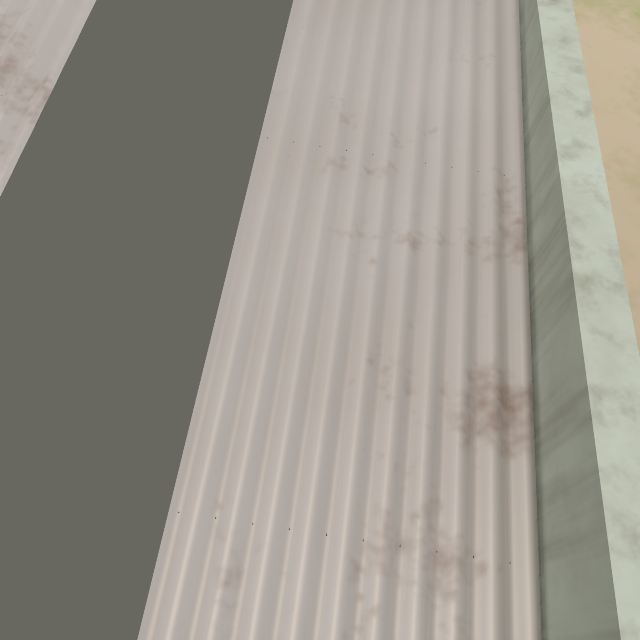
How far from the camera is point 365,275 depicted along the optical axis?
6.252 feet

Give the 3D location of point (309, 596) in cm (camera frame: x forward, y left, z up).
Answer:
(146.5, 2.7, -70.3)

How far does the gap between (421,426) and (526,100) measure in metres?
1.42

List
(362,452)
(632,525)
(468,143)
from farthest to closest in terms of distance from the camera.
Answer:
(468,143) > (362,452) > (632,525)

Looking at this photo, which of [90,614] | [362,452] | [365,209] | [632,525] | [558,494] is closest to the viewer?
[632,525]

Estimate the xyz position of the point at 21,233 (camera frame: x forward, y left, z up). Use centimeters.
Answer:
(188.3, 97.6, 28.3)

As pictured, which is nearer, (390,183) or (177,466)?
(177,466)

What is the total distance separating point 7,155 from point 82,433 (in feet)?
3.47

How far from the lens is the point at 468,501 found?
160.7 centimetres

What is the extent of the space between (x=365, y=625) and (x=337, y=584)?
0.12m

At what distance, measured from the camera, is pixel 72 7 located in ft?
7.82

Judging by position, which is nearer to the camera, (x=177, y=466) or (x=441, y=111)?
(x=177, y=466)

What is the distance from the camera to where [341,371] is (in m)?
1.75

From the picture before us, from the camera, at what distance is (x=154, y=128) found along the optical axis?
2.13 metres

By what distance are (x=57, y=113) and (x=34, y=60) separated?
300mm

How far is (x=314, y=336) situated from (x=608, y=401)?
2.740 feet

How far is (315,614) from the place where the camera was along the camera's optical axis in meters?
1.46

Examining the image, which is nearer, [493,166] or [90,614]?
[90,614]

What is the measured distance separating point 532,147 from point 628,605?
5.086 feet

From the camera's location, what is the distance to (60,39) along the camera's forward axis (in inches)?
90.39

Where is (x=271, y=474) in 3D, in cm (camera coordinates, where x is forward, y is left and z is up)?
(159.1, 13.4, -42.7)

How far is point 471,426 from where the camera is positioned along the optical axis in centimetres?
170.9

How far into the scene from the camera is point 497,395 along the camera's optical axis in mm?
1742
